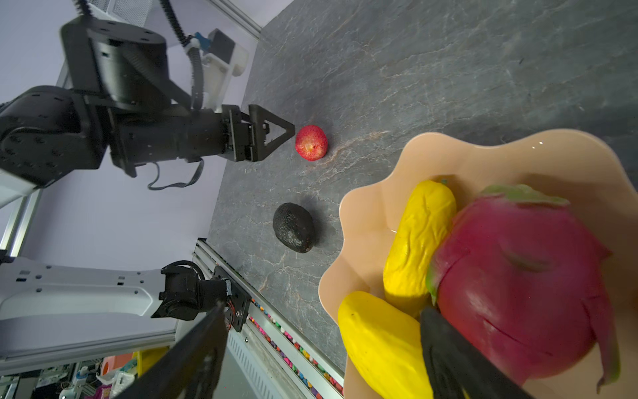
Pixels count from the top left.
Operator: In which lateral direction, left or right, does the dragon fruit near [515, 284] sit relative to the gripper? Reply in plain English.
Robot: Relative to the end effector, the dragon fruit near [515, 284] falls on the right.
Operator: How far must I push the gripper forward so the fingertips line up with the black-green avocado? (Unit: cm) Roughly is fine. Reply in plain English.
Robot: The forward distance from the fingertips along the tool axis to the black-green avocado is 22cm.
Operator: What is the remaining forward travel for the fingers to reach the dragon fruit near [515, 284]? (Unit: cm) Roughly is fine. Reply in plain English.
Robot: In the gripper's forward direction, the gap from the tips to the dragon fruit near [515, 284] measures 2cm.
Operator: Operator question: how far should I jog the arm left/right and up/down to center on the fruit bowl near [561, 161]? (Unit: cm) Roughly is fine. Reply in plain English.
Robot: The alignment correction needed for the fruit bowl in the gripper's own frame is 15cm to the right and 4cm up.
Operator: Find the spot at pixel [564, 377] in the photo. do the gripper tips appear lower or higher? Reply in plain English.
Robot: In the photo, the gripper tips appear higher than the spot at pixel [564, 377].
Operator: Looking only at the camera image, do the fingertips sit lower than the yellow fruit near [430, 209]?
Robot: Yes.
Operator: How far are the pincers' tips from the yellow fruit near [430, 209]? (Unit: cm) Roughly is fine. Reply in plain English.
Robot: Distance from the fingertips to the yellow fruit near [430, 209]: 14cm.
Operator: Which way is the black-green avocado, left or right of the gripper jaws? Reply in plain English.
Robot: In the photo, the black-green avocado is found to the left of the gripper.
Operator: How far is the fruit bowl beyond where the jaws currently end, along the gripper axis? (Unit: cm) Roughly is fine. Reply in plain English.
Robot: The approach-axis offset between the TCP and the fruit bowl is 7cm.
